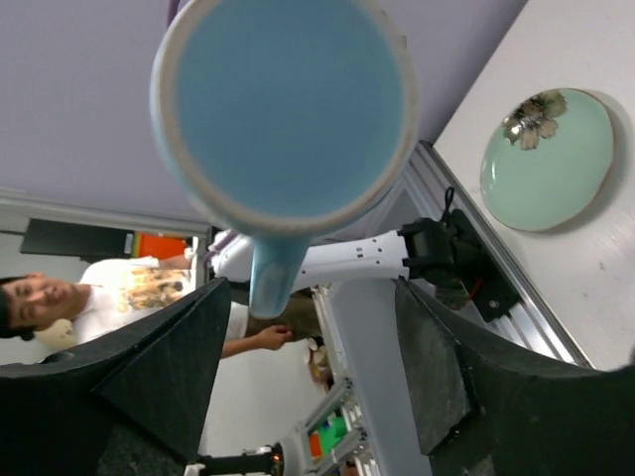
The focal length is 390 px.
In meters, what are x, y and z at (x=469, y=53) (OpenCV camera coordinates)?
(0.260, -0.329, 0.697)

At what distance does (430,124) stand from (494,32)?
192mm

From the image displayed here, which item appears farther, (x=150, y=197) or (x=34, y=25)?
(x=150, y=197)

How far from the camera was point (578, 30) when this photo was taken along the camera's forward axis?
0.53 meters

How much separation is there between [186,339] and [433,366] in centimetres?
6.3

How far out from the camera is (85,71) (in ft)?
1.93

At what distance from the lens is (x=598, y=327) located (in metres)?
0.46

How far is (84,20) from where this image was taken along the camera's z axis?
540mm

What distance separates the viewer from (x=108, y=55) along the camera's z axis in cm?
57.7

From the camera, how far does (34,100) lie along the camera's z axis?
0.60 m

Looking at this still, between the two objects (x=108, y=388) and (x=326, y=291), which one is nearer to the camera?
(x=108, y=388)

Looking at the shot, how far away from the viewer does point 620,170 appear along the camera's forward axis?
0.46m

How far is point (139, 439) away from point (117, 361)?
19mm

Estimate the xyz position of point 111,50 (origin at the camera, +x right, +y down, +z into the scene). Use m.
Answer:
(-0.318, -0.276, 0.573)

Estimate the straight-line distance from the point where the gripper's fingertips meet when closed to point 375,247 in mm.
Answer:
429

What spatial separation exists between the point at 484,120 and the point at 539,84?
0.11 meters

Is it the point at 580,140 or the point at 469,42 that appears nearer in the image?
the point at 580,140

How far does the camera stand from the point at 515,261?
0.58 meters

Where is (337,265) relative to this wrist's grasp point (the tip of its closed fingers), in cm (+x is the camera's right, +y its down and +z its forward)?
(2.3, 2.4, 41.4)

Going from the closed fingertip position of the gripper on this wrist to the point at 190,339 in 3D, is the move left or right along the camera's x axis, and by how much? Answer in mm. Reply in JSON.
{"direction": "left", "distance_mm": 31}

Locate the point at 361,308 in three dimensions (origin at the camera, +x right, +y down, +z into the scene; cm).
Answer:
(8.8, 17.9, 95.3)

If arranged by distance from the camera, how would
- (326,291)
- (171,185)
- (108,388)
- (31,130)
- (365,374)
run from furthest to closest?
(326,291) → (365,374) → (171,185) → (31,130) → (108,388)

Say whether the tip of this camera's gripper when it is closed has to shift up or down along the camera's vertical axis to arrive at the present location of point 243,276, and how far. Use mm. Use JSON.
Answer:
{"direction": "down", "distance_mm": 36}

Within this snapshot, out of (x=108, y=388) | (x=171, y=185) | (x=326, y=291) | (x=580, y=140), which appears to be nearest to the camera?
(x=108, y=388)

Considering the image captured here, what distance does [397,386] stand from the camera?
0.79 metres

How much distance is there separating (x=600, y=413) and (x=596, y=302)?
52.4cm

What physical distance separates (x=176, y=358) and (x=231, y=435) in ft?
7.83
